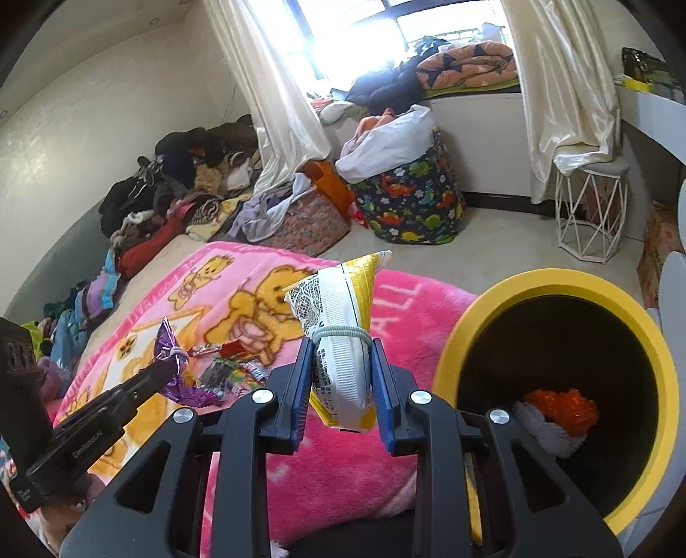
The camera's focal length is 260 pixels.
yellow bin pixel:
<553, 281>
